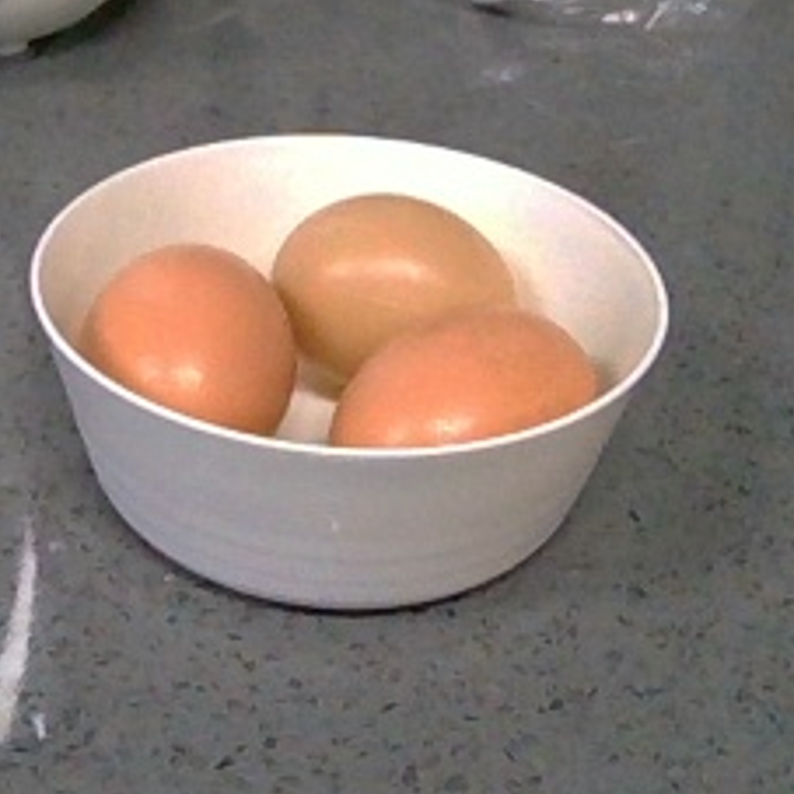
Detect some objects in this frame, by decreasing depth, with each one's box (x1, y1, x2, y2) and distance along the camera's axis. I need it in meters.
- brown egg: [273, 192, 518, 381]; 0.280 m
- brown egg: [80, 245, 297, 434]; 0.258 m
- brown egg: [329, 308, 602, 448]; 0.240 m
- white bowl: [31, 133, 668, 609]; 0.228 m

